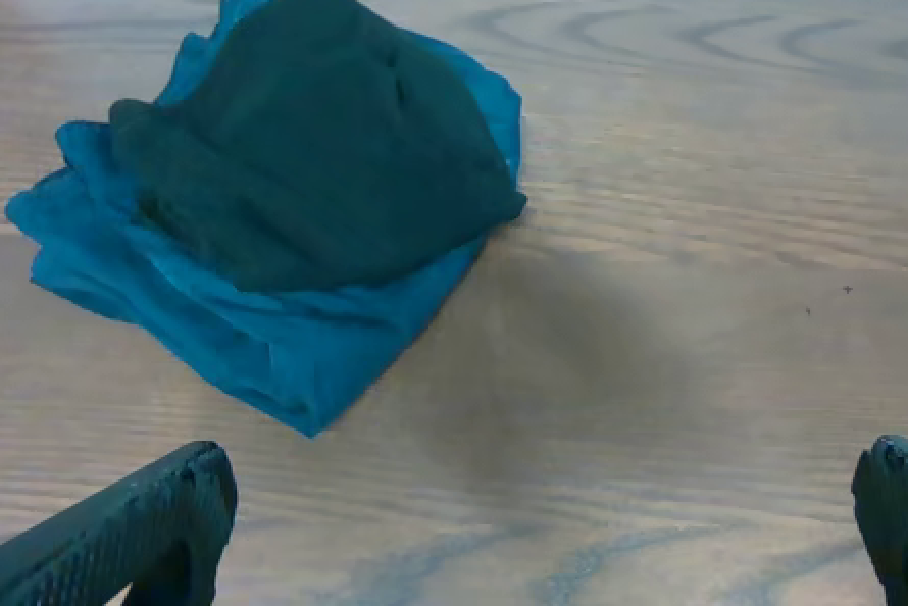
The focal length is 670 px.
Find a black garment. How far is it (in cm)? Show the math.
Location: (323, 176)
Edges: (192, 249), (447, 65)
Span in pixels = √((447 − 192)² + (249 − 65)²) = 314 px
True span ≈ 19.6 cm
Distance = focal length × true span ÷ span in pixels = 670 × 19.6 ÷ 314 = 41.8 cm
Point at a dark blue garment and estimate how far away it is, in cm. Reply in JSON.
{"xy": [290, 349], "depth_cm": 36.5}
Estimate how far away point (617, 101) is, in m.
0.564
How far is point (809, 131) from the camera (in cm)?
55.7
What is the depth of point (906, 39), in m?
0.630
